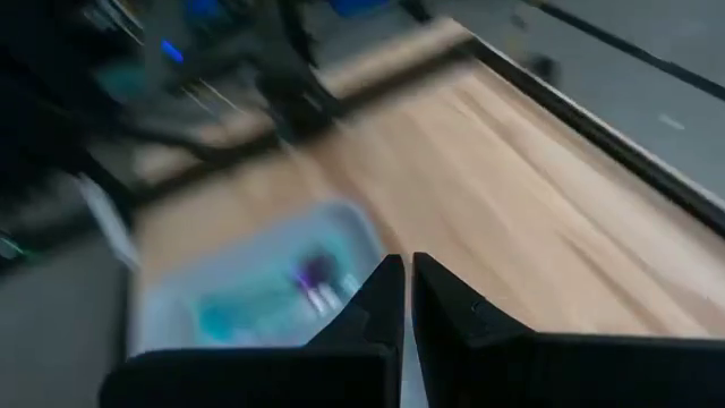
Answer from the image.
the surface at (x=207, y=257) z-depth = 57.0 centimeters
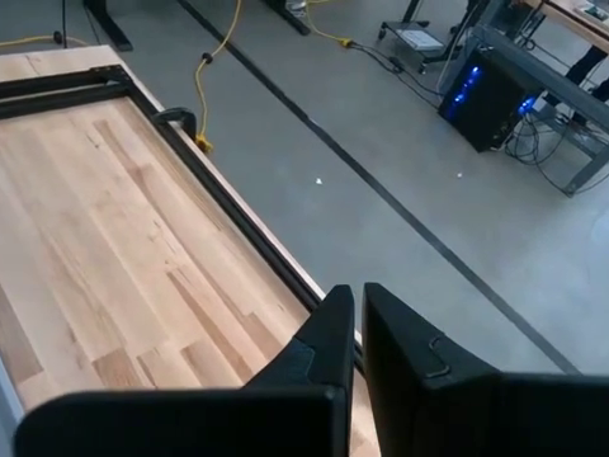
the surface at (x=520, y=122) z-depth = 274.8 centimeters
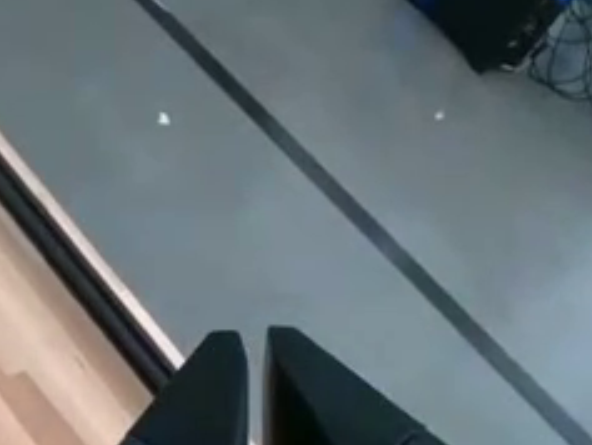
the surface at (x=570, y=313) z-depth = 226.9 centimeters
